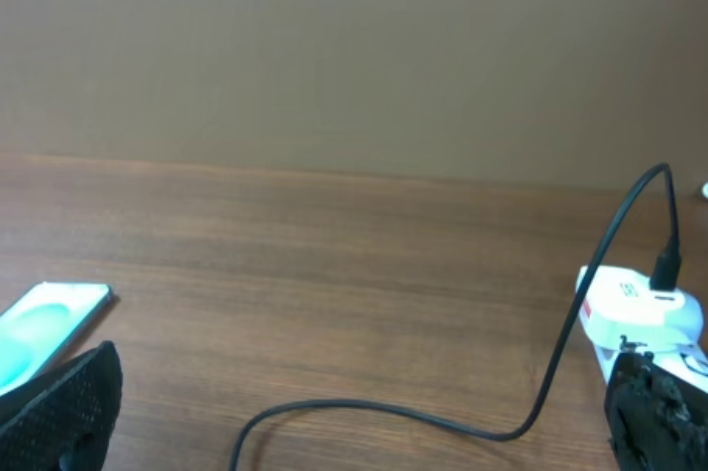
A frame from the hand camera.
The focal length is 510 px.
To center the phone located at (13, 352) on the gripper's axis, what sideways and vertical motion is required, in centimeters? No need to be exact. 24 left and 17 down
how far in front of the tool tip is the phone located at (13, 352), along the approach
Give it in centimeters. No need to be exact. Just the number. 19
